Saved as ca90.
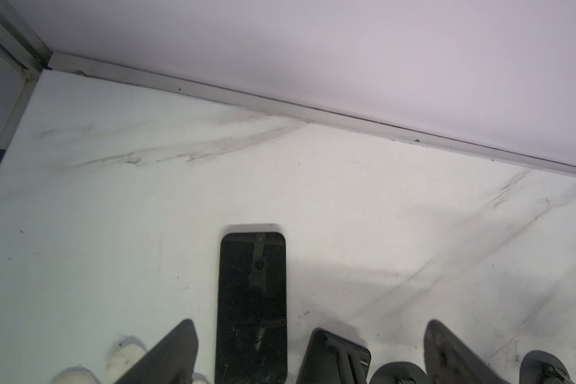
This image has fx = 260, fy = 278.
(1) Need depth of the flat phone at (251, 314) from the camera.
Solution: 27.3cm
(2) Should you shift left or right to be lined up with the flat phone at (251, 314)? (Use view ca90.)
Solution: left
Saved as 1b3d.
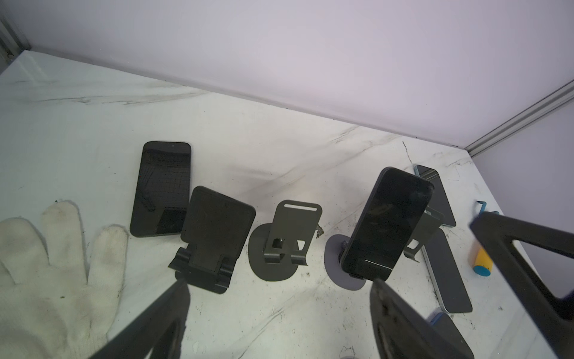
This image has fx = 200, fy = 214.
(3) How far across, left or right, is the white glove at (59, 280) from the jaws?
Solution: left 24.8cm
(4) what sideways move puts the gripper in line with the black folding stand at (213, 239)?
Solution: left 7.6cm
